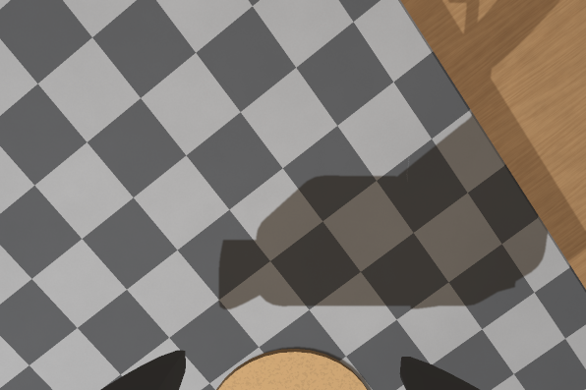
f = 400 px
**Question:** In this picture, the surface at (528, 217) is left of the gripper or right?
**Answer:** The answer is right.

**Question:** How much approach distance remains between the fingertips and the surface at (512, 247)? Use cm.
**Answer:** 5 cm or so.

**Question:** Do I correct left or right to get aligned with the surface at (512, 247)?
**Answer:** Right, as far as I can tell.

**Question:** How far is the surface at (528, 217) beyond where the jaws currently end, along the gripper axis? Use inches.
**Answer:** 2 in forward.

